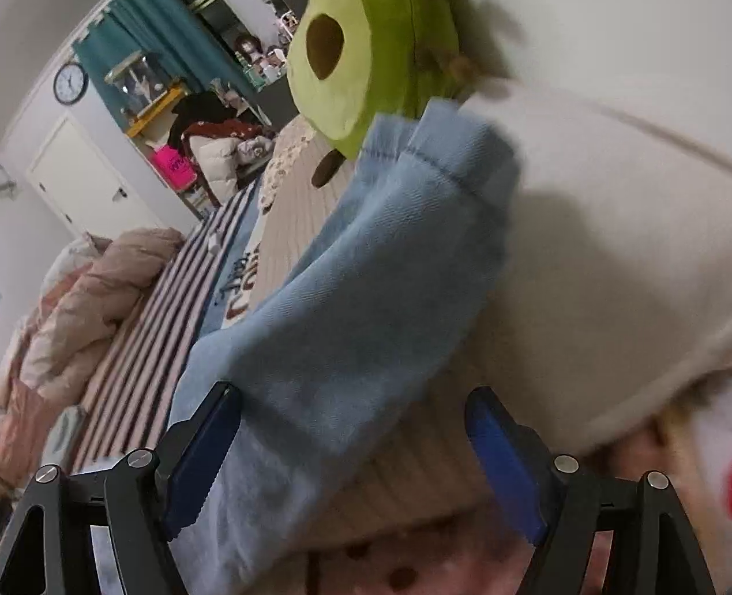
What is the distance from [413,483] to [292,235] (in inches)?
13.28

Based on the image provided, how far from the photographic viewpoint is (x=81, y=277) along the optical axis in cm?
86.7

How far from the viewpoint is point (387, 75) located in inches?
11.93

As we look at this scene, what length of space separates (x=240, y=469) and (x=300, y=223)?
347 millimetres

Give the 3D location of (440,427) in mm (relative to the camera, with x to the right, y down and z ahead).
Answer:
(31, 54, 139)

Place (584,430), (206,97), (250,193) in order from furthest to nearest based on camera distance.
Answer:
(206,97)
(250,193)
(584,430)

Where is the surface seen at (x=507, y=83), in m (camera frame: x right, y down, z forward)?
(0.137, -0.202, 0.275)

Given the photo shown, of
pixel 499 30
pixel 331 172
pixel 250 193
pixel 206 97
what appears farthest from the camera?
pixel 206 97

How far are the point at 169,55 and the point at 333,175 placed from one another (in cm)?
286.4

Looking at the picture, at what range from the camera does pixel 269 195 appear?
82.4 centimetres

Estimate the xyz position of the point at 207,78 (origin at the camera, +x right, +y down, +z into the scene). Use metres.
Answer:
(-1.253, -1.770, 2.260)

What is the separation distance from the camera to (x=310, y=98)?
416mm

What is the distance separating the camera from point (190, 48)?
2082mm

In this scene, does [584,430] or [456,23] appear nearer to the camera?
[584,430]

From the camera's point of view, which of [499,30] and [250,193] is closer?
[499,30]

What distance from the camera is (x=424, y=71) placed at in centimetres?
29.0

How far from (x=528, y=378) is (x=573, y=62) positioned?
24.1 centimetres

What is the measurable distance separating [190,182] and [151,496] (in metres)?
3.031

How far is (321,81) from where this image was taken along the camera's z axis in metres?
0.372

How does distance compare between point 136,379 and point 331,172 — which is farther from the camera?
point 136,379

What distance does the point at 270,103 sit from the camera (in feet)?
4.096

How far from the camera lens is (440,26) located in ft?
0.908

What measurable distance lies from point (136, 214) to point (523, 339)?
3701 millimetres
